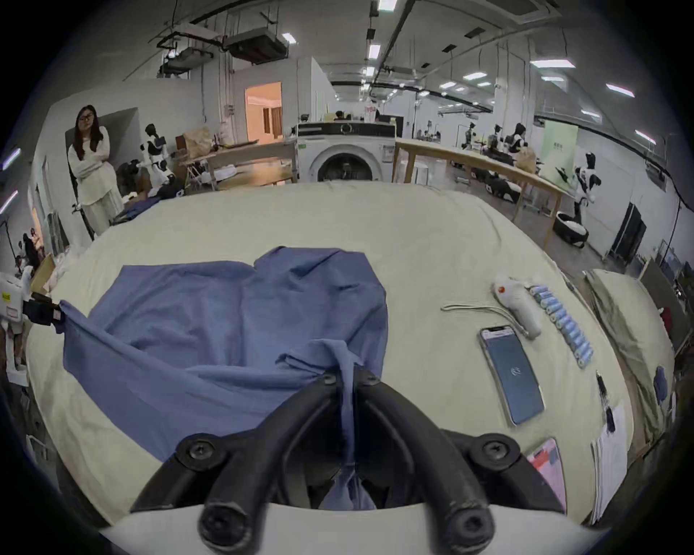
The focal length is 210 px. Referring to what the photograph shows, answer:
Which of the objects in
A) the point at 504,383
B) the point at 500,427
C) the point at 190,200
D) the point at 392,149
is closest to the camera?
the point at 500,427

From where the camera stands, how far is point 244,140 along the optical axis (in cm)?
473.5

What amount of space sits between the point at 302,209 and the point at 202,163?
3789 mm

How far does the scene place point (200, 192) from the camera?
2797mm

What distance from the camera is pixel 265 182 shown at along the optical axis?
1336mm

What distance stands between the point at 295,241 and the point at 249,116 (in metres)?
6.79

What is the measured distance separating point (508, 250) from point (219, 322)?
0.64m

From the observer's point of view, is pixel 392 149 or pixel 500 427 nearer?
pixel 500 427

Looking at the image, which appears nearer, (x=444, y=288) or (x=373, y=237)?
(x=444, y=288)

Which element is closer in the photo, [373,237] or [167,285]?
[167,285]

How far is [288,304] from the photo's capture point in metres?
0.26

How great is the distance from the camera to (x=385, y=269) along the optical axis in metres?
0.35

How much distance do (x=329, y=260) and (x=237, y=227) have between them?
1.068 ft

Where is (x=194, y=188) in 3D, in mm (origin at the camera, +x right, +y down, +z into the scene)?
(-2999, -1763, 3079)

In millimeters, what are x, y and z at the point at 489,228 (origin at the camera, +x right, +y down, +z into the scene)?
(436, -148, 518)

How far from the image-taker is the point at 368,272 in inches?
11.77

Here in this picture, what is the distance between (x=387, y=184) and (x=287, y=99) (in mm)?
5850

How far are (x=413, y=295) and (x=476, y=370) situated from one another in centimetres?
14.4

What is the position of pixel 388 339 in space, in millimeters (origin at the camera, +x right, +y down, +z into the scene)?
(51, 78, 246)

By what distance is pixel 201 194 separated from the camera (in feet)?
2.61

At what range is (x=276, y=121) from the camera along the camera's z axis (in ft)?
16.64

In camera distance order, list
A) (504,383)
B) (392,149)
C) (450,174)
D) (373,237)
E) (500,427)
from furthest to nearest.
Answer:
(450,174), (392,149), (373,237), (504,383), (500,427)

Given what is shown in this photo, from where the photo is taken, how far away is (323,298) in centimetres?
26.9
